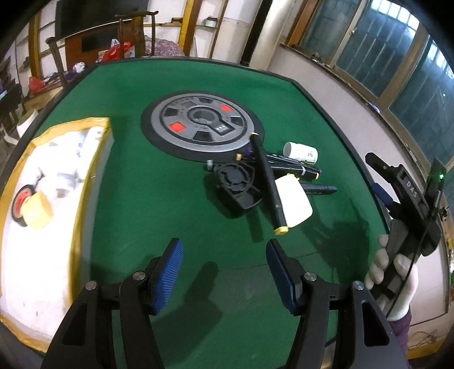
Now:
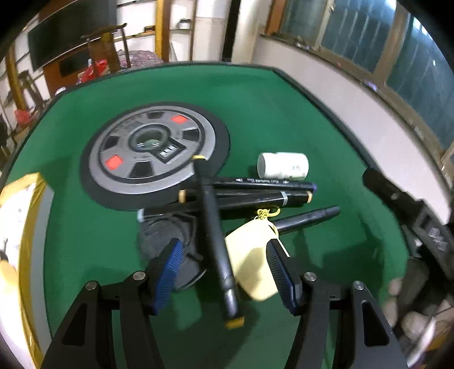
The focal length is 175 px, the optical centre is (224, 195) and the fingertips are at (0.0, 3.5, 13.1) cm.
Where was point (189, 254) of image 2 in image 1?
[250, 189]
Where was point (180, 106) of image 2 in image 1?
[223, 98]
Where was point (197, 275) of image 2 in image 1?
[254, 202]
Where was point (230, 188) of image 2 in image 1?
[269, 158]
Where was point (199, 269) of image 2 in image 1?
[257, 199]
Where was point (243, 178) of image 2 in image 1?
[277, 154]
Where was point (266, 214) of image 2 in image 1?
[294, 176]
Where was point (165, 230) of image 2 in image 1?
[233, 172]
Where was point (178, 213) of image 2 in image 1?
[241, 164]
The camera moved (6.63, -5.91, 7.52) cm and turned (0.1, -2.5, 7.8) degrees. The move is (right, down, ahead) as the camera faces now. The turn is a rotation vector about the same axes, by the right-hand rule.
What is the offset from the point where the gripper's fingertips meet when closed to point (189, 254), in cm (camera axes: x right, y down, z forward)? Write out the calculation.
Same point in image 1: (250, 189)
Lens distortion: small
Without the rotation = (250, 189) rotated by (-0.1, 2.5, -7.8) degrees = (257, 185)
Shift in y = 185 - 254 = -69 px
Pixels from centre = 185 - 195 = -10 px
Depth = (focal length * move down - pixels from centre * move ahead) / shift = (175 * (-5.91) - (-10) * 7.52) / (-69) = (-1034.25 - (-75.2)) / (-69) = -959.05 / (-69) = 13.9 cm
Right of the camera ≈ -2.9 cm
Down from the camera ≈ 4.9 cm
Offset = (right, down, depth) - fingertips = (-2.9, 4.9, 13.9) - (0.0, 3.5, 13.1) = (-2.9, 1.4, 0.8) cm
Between the fingers? maybe
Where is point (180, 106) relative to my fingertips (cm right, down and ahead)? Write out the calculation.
Same point in image 1: (223, 98)
Lens distortion: too large to triangulate
Depth by eye ≈ 28.6 cm
Right of the camera ≈ -8.1 cm
Down from the camera ≈ -16.5 cm
Offset = (right, down, depth) - fingertips = (-8.1, -16.5, 28.6) - (0.0, 3.5, 13.1) = (-8.1, -20.0, 15.5) cm
Between the fingers? no
